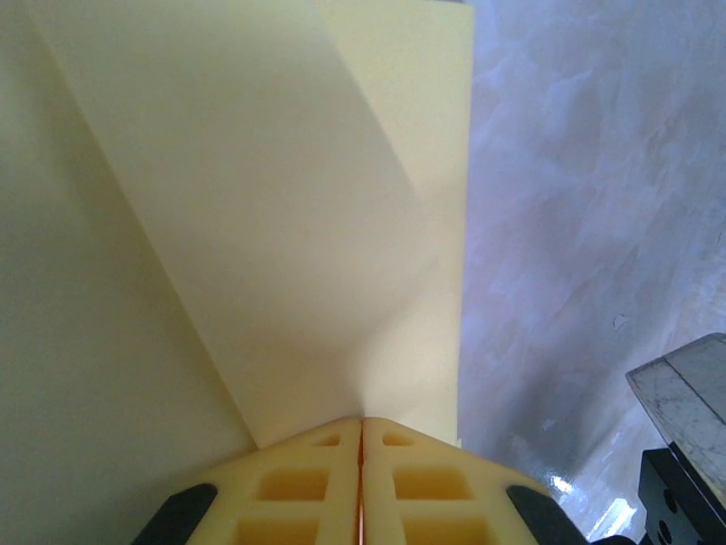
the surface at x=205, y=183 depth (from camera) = 6.1 cm
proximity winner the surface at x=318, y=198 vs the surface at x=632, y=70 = The surface at x=318, y=198
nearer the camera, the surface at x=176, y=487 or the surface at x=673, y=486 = The surface at x=176, y=487
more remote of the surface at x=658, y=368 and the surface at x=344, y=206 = The surface at x=658, y=368
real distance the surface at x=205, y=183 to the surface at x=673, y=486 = 16.0 cm
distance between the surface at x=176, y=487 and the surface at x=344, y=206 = 5.3 cm
